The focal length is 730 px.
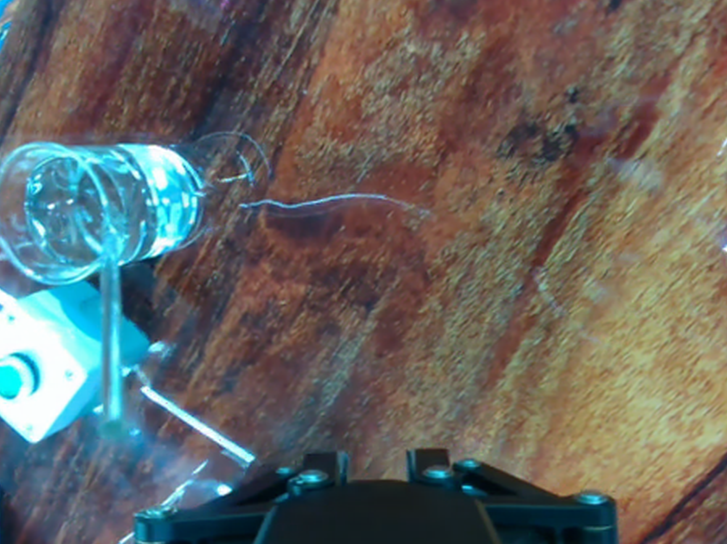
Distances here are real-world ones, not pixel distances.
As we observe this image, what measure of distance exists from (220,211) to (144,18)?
134mm

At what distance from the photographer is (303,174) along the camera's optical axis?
18.57 inches

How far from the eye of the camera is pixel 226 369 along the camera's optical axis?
51.8 centimetres

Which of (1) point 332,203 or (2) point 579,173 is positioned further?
(1) point 332,203

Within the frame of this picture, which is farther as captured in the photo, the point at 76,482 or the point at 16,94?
the point at 76,482

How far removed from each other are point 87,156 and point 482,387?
27.5cm

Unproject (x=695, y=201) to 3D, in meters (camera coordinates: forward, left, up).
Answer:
(0.407, -0.187, 0.039)

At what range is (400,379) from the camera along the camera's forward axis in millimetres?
480

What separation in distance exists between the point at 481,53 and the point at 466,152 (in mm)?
57

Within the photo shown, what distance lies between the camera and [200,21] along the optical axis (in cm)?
47.2

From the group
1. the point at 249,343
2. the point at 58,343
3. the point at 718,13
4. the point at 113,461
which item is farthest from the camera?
the point at 113,461

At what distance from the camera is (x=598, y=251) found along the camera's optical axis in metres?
0.427

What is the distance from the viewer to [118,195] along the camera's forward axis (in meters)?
0.421

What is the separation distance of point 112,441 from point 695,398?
16.28 inches

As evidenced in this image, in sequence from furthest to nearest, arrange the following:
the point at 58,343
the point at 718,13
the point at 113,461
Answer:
the point at 113,461, the point at 58,343, the point at 718,13

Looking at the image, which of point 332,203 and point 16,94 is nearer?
point 332,203

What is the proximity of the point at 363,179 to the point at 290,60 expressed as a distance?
8.7 centimetres

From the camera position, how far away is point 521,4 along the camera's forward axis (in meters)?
0.413

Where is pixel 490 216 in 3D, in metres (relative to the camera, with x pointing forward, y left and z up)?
(0.441, -0.077, 0.034)

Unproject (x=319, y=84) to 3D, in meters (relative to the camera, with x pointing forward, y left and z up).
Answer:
(0.457, 0.027, 0.117)

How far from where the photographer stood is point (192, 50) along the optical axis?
18.78 inches

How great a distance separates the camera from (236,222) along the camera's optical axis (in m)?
0.493

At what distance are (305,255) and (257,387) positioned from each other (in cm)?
10.4
